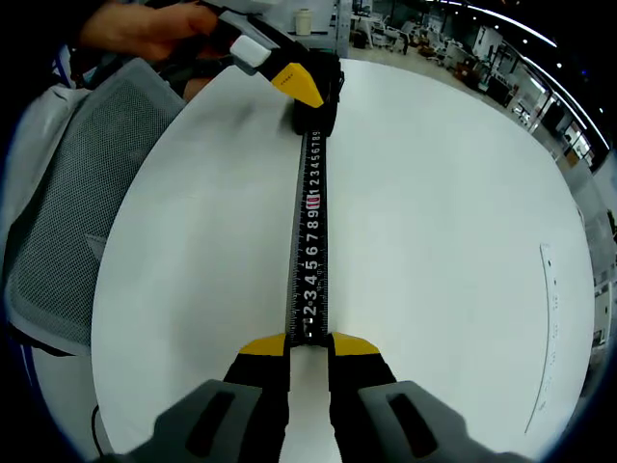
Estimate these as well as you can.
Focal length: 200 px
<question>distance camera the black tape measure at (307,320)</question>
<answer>11.4 cm</answer>
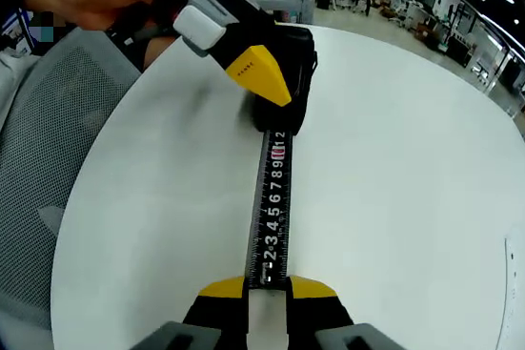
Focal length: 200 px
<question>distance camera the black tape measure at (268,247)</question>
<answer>11.9 cm</answer>
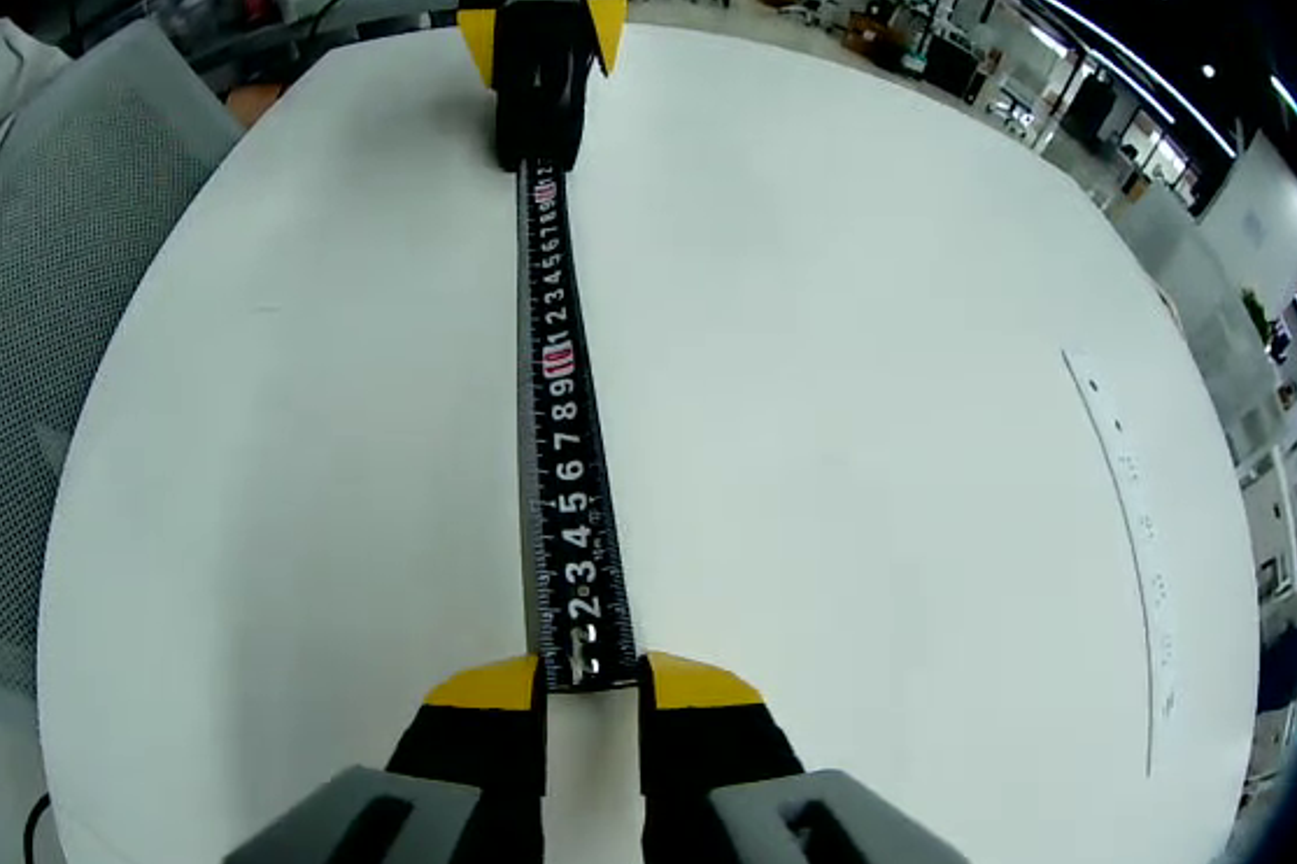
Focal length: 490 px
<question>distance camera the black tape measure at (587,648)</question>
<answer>11.4 cm</answer>
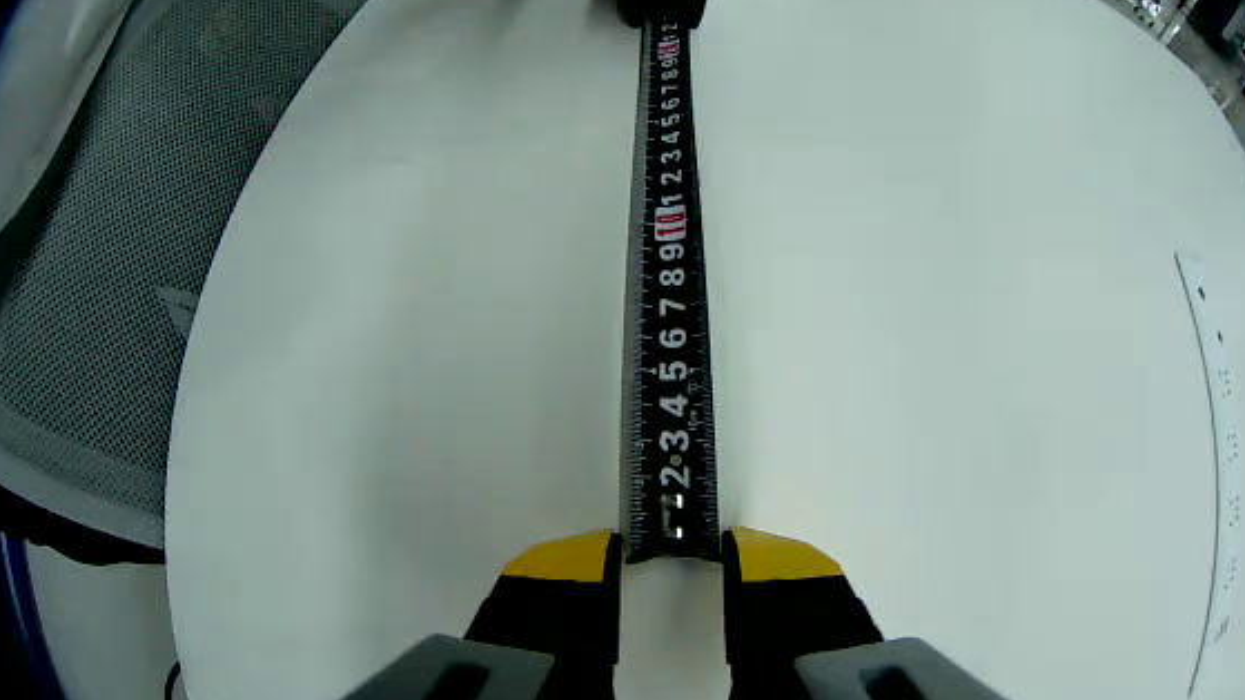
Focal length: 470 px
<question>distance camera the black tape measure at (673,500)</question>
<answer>11.4 cm</answer>
